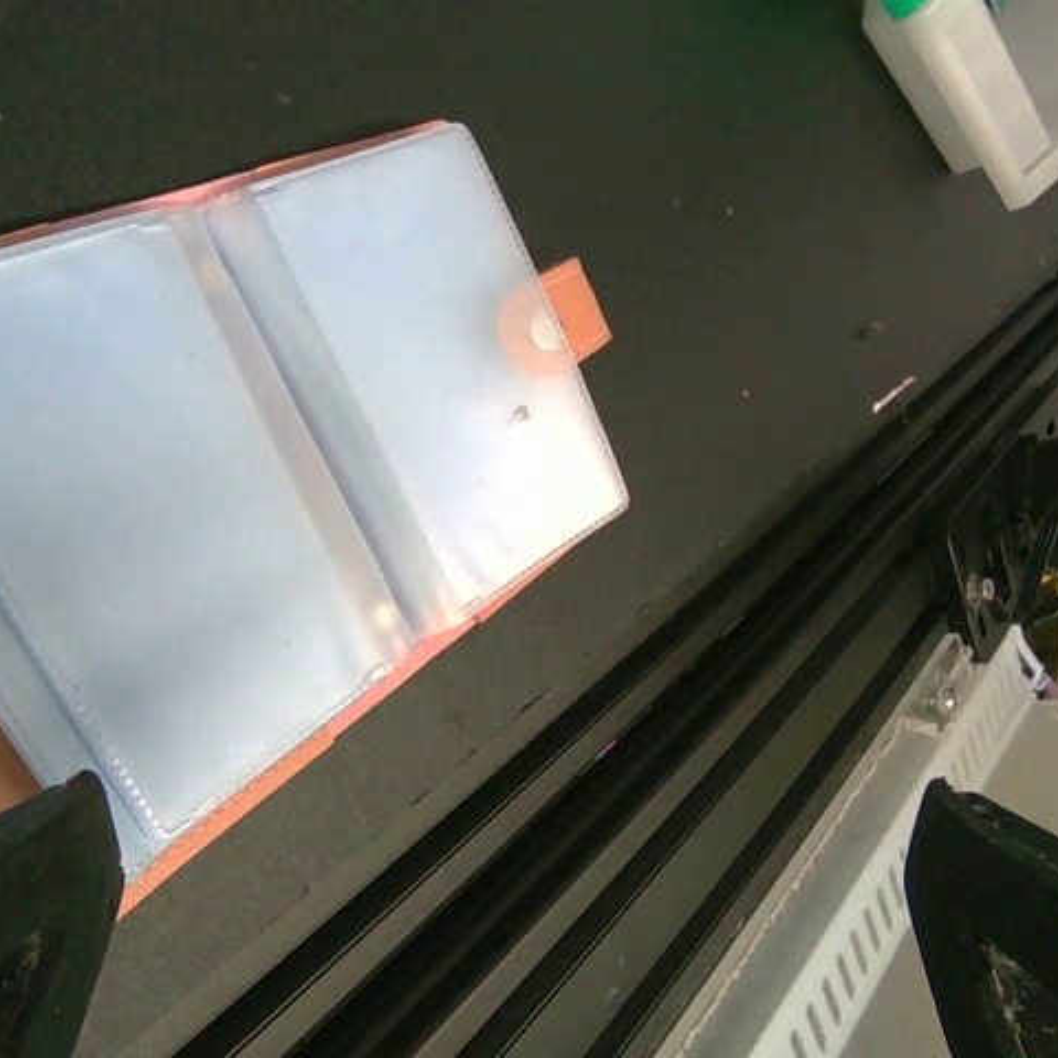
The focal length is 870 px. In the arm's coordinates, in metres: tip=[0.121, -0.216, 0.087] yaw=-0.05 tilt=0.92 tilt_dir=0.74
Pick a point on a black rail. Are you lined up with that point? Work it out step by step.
Black rail: pixel (728, 662)
Spot straight below the gripper: (236, 772)
Offset right in the picture ≈ 0.167 m
Offset up in the picture ≈ 0.020 m
Picture right, in the arm's axes = (cos(yaw), sin(yaw)) = (cos(-0.05), sin(-0.05)) = (0.999, -0.050)
Picture up, in the arm's axes = (-sin(yaw), cos(yaw)) = (0.050, 0.999)
Move = offset right × picture right + offset up × picture up = 0.167 × (0.999, -0.050) + 0.020 × (0.050, 0.999) = (0.168, 0.012) m
Target = tip + move = (0.121, -0.216) + (0.168, 0.012) = (0.289, -0.204) m
Length of the move = √(0.168² + 0.012²) = 0.168 m
Lined up (within 0.02 m)? 0.168 ≥ 0.02, so no
